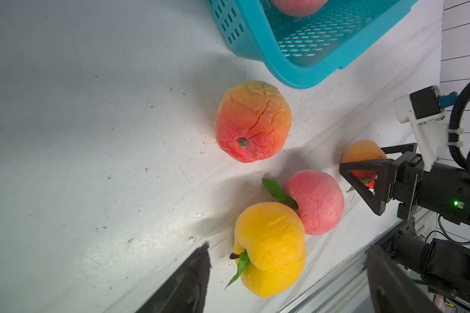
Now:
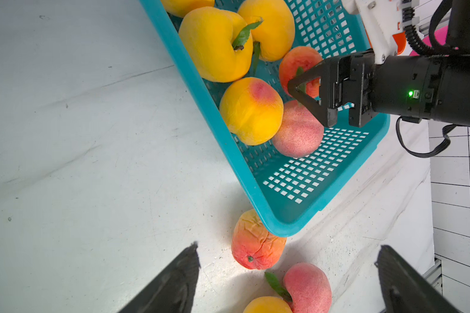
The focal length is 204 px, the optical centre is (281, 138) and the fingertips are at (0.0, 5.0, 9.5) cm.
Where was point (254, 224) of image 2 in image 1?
[246, 94]
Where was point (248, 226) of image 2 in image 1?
[238, 97]
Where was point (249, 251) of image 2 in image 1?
[240, 128]
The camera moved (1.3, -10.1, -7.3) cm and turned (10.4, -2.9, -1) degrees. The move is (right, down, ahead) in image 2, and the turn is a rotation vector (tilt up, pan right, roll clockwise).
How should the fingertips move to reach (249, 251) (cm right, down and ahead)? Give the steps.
Match in image 1: (240, 128)
Lens distortion: small, but non-square pixels can throw off triangulation
Depth: about 23.4 cm
Right of the camera: about -3.7 cm
Down from the camera: about 12.2 cm
Offset = (right, down, depth) - fingertips = (-3.7, 12.2, 23.4) - (0.0, 5.0, 9.5) = (-3.7, 7.2, 13.9) cm
If I closed now, would that point be between the fingertips? no
